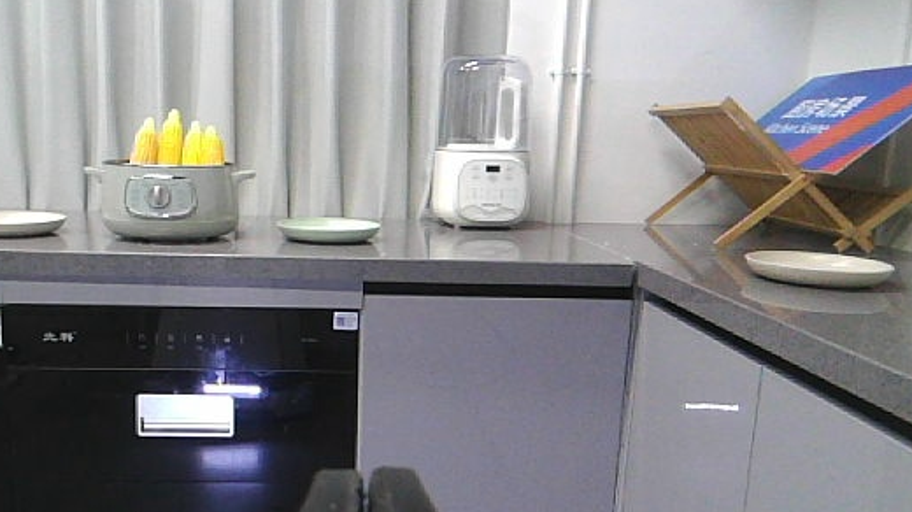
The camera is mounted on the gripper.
The white blender stays where it is. Does the wooden rack at <741, 155> need to be moved left or right to reach it? Left.
In camera terms, the target is the white plate at <786, 265>: what left/right, up/down and forward/back move should the white blender at <479, 176> make to get there? 364 mm right, 223 mm down, 581 mm back.
If you start at the wooden rack at <741, 155> and move toward the white plate at <786, 265> in the picture, do you go down or up? Down.
